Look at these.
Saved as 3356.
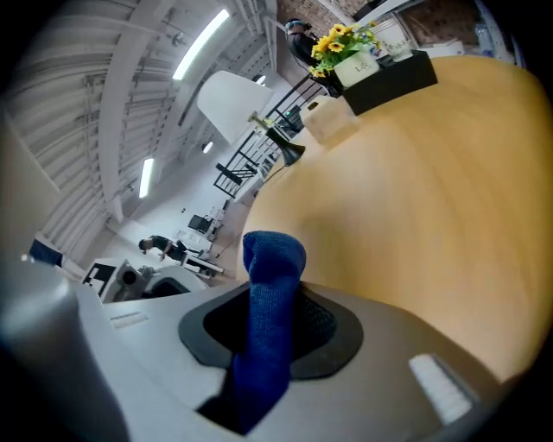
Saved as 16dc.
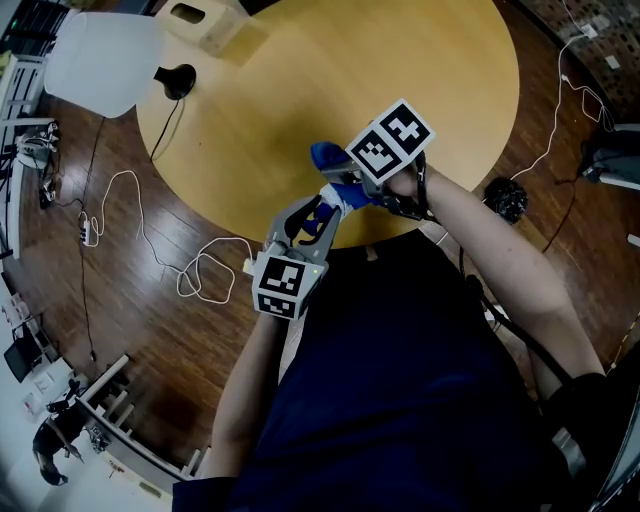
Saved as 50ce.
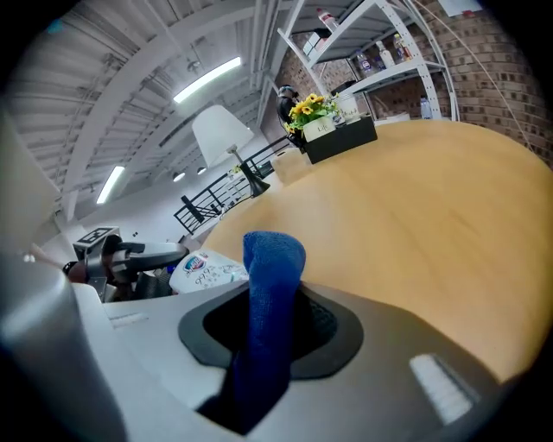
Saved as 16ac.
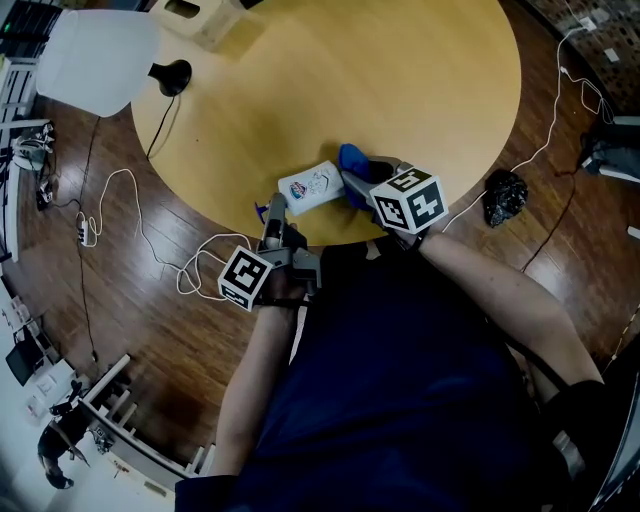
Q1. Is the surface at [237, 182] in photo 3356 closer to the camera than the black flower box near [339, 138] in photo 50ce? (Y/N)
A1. N.

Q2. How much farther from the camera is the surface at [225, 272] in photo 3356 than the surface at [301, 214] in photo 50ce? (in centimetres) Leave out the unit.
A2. 192

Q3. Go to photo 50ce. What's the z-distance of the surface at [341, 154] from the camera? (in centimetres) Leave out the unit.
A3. 38

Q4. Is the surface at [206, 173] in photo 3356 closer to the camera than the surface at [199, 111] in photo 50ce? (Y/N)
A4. N.

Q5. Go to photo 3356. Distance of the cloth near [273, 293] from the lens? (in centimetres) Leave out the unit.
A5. 8

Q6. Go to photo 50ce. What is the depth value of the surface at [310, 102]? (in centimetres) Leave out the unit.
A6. 36

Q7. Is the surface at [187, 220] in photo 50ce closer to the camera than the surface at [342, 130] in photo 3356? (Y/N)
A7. N.

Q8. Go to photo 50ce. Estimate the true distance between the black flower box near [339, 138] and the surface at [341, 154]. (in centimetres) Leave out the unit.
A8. 5

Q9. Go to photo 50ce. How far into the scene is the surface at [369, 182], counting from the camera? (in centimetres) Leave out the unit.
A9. 20

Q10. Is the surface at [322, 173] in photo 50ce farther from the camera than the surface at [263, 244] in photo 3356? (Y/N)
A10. Y.

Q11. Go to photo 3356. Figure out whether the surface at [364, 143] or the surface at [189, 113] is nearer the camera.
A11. surface at [364, 143]

